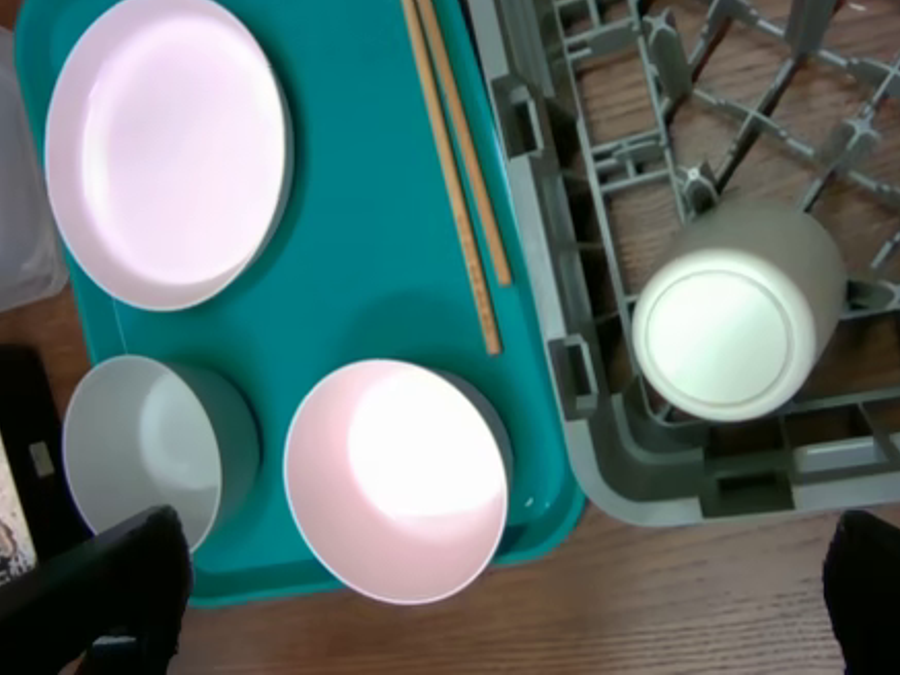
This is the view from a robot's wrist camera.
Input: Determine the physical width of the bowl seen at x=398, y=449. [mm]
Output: About 117 mm.
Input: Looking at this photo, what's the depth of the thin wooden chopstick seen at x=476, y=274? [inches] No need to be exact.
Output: About 14 in.
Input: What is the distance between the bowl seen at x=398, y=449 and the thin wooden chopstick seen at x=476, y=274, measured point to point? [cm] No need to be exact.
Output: About 11 cm.
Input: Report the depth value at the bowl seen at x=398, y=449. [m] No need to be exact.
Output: About 0.36 m.
